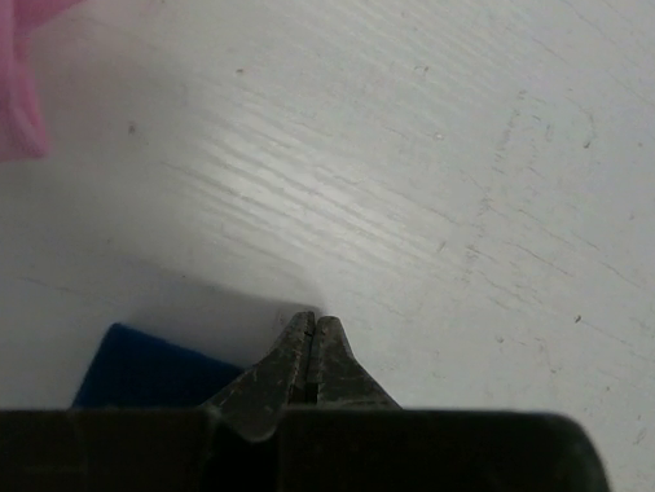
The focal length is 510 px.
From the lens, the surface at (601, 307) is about 7 in away.
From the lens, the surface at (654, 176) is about 7 in away.
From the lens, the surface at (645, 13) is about 7 in away.
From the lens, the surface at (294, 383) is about 4 in away.
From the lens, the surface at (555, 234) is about 7 in away.
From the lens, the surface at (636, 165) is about 7 in away.
